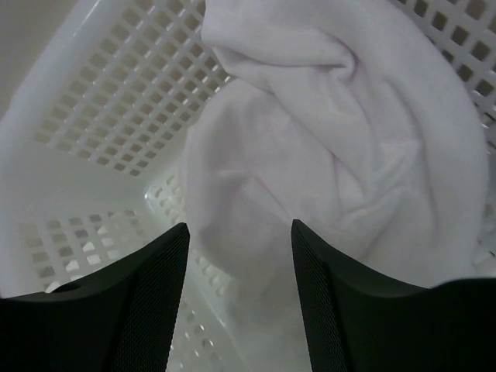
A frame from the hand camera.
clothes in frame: yes
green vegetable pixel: green vegetable not visible
